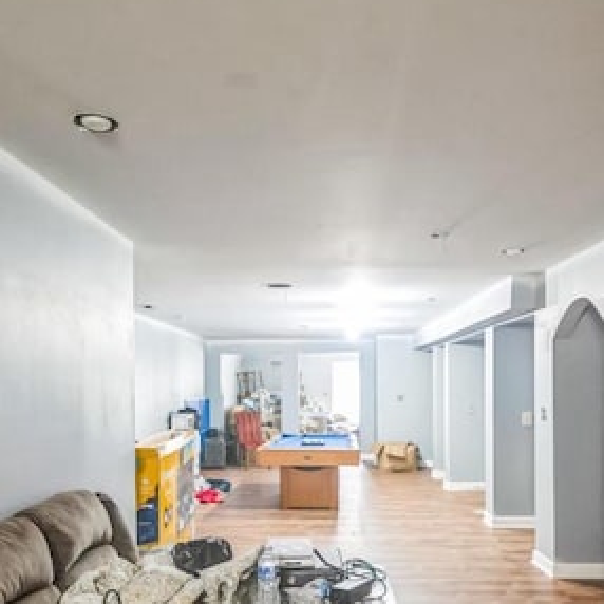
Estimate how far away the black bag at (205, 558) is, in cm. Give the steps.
Edge pixels: (172, 562), (232, 547)
Physical span ≈ 32.0 cm
Apparent span = √((232 − 172)² + (562 − 547)²) = 62 px
Focal length ≈ 580 px
Distance = focal length × physical span / apparent span = 580 × 32.0 / 62 = 299.4 cm
